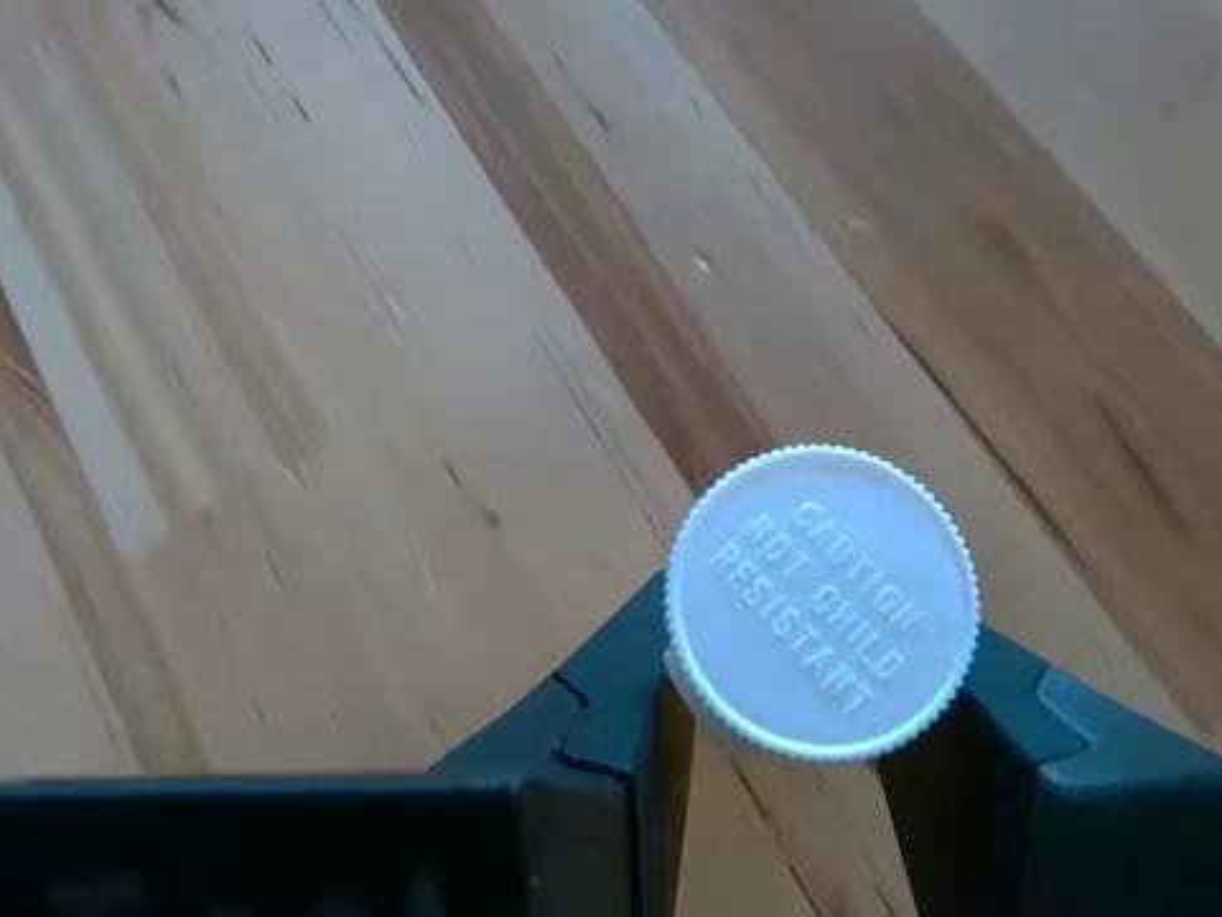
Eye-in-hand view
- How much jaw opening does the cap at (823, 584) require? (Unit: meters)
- Around 0.026 metres.
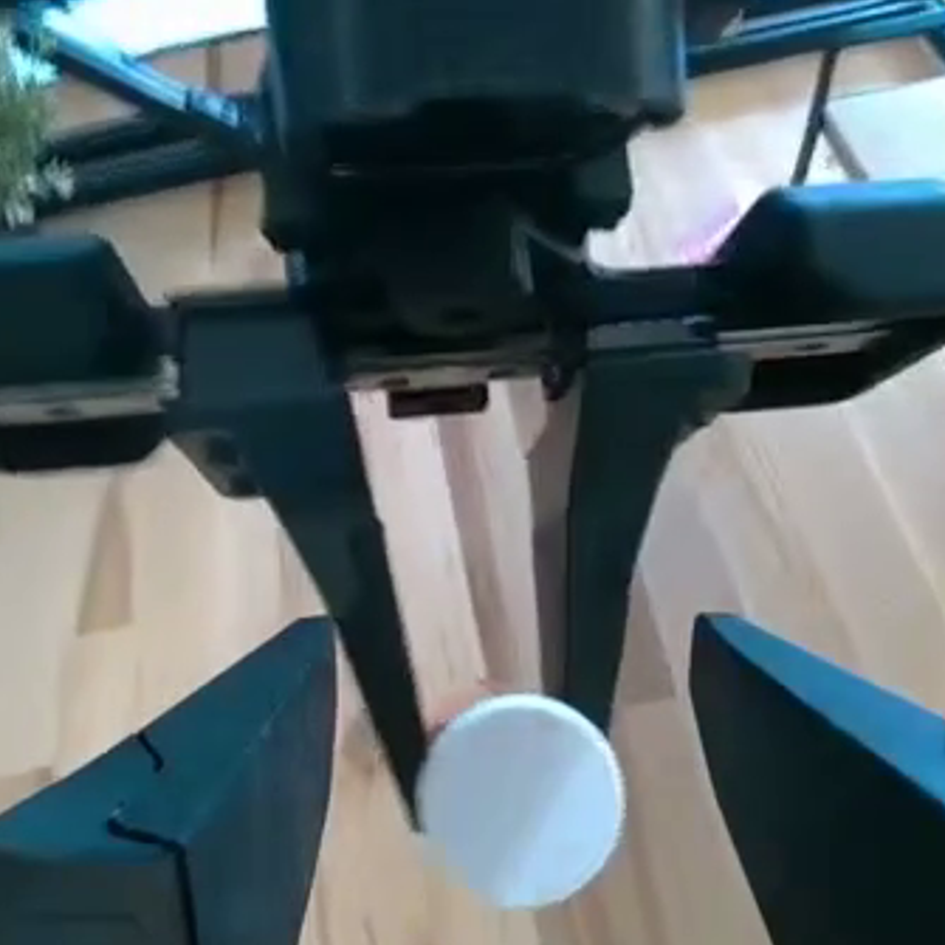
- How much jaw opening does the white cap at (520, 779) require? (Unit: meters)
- Around 0.028 metres.
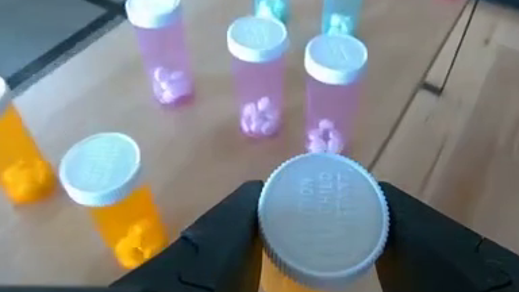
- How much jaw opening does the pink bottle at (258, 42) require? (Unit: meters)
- Around 0.023 metres.
